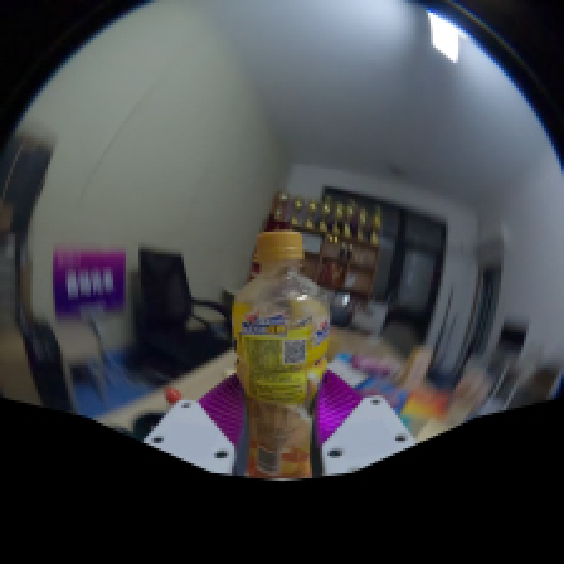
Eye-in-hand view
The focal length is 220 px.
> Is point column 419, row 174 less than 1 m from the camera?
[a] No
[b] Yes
a
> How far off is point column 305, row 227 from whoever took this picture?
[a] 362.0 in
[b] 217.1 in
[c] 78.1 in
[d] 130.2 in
d
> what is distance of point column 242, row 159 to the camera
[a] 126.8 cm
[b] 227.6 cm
b
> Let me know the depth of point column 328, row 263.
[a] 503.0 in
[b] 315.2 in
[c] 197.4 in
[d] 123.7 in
d
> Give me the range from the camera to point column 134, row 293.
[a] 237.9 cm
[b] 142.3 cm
b
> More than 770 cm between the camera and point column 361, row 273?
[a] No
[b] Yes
a
